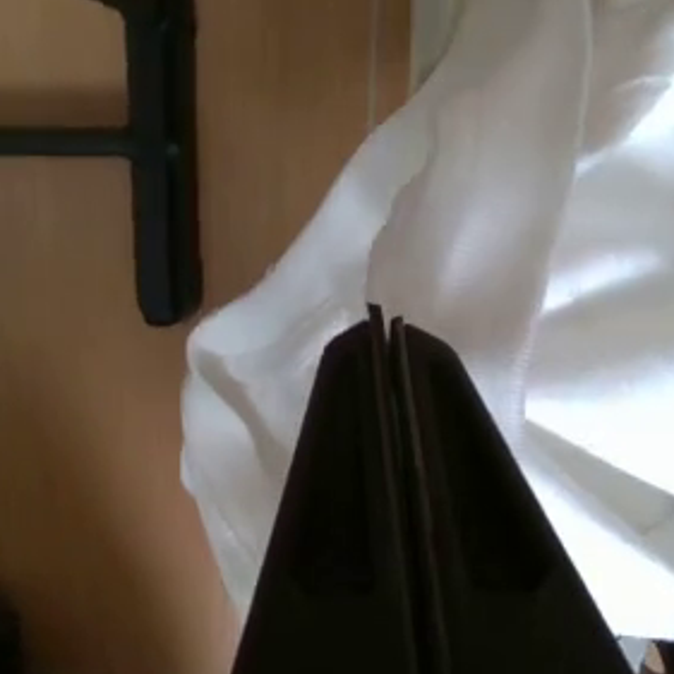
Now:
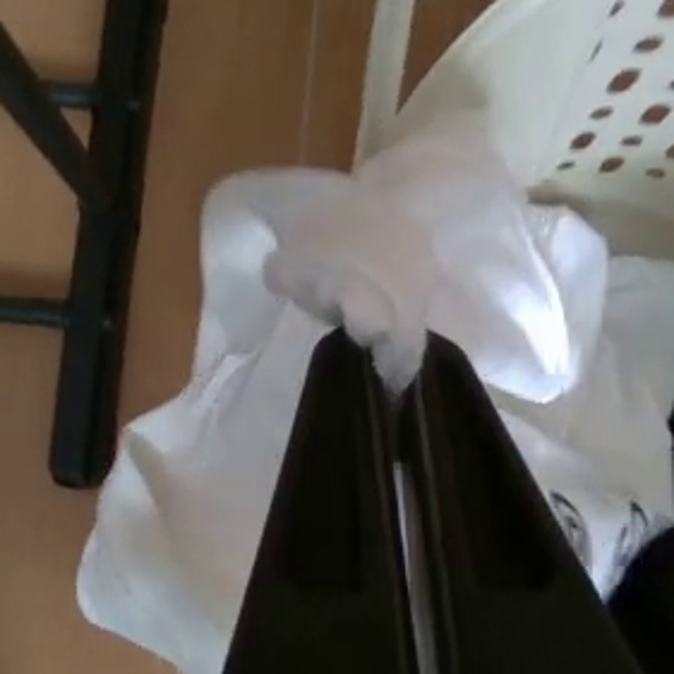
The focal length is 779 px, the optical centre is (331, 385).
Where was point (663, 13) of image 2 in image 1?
out of view
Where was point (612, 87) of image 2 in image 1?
out of view
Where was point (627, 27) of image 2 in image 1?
out of view
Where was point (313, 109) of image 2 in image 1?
out of view
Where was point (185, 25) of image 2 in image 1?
out of view
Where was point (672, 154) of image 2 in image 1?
out of view
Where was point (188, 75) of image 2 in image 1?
out of view
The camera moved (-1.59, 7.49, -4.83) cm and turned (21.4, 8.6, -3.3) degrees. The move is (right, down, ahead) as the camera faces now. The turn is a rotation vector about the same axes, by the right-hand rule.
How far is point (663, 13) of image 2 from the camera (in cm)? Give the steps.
Same point in image 1: out of view, so can't triangulate
Depth by eye ≈ 38.2 cm
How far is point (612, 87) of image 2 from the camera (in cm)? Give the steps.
Same point in image 1: out of view, so can't triangulate
Depth by eye ≈ 43.7 cm
